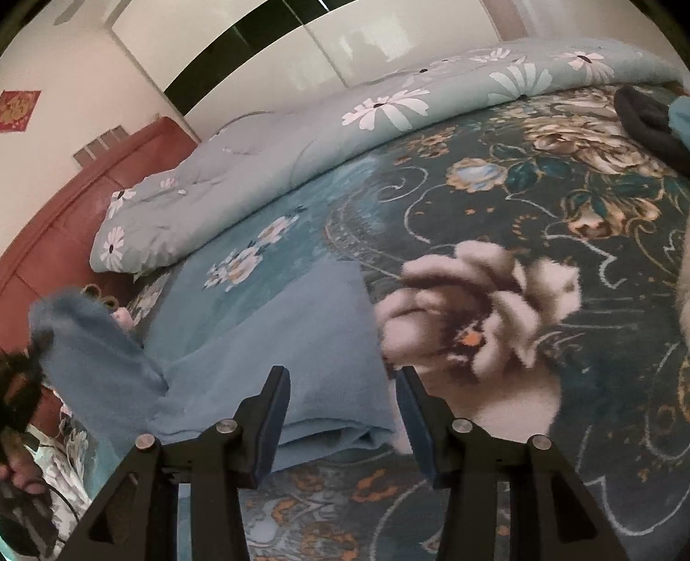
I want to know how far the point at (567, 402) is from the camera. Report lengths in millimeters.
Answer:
100
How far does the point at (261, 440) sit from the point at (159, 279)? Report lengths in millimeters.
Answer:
916
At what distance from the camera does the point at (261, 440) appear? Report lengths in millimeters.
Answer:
70
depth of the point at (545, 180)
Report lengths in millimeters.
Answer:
210
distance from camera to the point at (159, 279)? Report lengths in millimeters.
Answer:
775
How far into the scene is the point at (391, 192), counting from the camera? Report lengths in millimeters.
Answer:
339
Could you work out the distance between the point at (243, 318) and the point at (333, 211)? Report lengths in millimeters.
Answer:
192
